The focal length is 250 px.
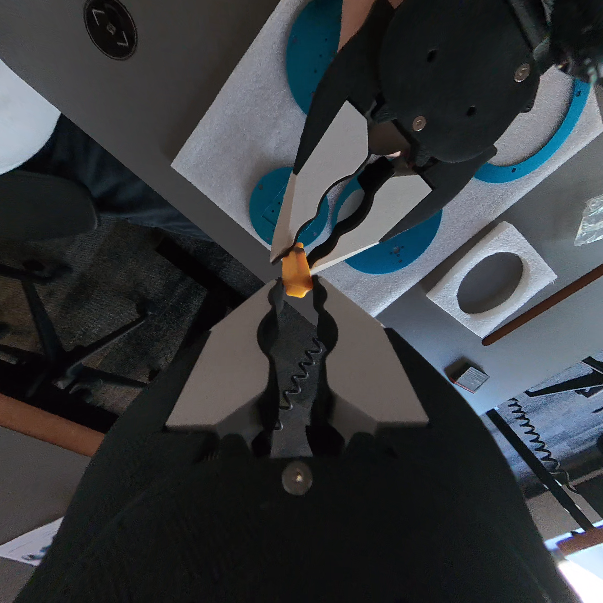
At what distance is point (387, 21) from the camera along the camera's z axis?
0.102m

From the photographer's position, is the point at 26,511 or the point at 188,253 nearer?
the point at 26,511

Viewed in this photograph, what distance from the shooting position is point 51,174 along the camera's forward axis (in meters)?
0.331

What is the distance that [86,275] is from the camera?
98.6cm

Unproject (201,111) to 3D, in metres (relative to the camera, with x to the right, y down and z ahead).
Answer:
(-0.086, -0.163, 0.216)

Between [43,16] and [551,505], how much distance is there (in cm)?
349.5

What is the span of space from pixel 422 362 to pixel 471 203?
27.2 cm

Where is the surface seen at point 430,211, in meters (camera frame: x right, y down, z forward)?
(0.077, -0.053, 0.150)

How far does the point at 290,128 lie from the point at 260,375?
0.758 feet

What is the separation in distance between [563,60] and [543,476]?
1584mm

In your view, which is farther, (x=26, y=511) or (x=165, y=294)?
(x=165, y=294)

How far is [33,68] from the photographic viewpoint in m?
0.194

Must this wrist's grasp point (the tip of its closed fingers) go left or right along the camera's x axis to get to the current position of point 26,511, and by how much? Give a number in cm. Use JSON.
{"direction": "left", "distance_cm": 40.3}

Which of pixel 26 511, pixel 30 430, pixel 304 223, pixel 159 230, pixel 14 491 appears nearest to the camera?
pixel 304 223

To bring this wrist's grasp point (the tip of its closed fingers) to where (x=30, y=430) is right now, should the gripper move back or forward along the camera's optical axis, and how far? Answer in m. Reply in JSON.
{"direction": "forward", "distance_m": 0.145}

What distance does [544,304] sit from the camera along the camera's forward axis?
35.6 cm

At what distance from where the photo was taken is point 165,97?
8.24 inches

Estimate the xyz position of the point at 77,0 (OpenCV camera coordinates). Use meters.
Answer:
(-0.158, -0.213, 0.179)

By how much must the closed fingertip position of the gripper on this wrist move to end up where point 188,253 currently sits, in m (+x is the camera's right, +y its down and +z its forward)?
(-0.430, -0.169, 0.815)

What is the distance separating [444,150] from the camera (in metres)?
0.127

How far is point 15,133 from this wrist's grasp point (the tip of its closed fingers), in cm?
34.2

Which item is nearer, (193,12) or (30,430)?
(193,12)

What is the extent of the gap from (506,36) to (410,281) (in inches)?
9.25

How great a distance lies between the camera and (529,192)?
27.6 cm

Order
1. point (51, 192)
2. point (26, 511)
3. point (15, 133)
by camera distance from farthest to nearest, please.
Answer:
point (26, 511), point (51, 192), point (15, 133)

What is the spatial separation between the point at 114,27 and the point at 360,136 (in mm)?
215

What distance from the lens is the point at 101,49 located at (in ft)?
0.630
